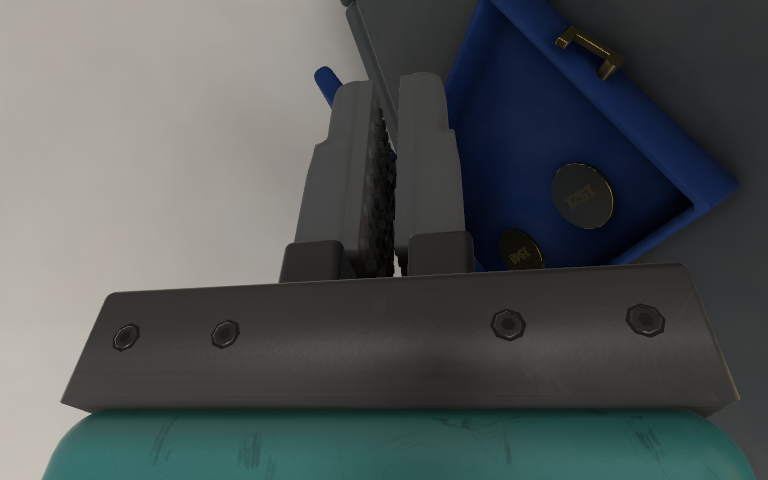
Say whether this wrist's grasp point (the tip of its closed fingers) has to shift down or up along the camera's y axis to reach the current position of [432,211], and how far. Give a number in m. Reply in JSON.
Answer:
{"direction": "down", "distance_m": 0.026}

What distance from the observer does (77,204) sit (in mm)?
289

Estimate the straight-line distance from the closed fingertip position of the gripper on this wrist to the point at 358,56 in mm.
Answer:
280

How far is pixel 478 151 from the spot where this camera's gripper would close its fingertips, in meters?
0.133

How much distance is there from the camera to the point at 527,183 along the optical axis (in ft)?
0.752

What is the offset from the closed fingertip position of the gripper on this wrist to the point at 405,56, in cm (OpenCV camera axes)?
(0.9, -8.3, 14.8)

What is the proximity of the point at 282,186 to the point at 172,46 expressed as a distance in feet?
0.402

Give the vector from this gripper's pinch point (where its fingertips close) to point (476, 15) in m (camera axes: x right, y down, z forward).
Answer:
(0.035, -0.065, 0.061)

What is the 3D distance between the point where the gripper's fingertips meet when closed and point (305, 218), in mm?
51

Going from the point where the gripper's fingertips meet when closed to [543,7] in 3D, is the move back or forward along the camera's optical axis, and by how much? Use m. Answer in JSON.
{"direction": "forward", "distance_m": 0.051}

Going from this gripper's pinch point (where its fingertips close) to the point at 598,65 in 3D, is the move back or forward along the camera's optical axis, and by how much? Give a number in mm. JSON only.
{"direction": "forward", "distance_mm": 40}

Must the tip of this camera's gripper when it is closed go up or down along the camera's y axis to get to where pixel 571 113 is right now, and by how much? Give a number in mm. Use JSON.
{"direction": "up", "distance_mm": 23}

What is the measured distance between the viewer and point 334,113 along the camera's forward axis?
0.108 meters

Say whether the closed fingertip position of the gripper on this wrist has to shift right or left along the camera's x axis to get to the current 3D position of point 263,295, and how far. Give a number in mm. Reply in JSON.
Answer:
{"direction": "left", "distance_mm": 24}

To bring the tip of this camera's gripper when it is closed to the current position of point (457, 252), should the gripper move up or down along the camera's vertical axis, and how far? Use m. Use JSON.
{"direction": "down", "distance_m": 0.033}

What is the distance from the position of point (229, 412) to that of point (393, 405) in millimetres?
24

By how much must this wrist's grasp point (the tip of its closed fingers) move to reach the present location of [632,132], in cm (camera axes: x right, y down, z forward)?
(8.2, -0.6, 2.6)

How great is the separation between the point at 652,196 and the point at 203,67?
0.980 feet

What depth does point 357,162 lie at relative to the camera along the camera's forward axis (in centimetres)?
9.7

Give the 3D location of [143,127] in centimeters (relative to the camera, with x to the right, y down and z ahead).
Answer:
(-16.6, -7.7, 30.5)
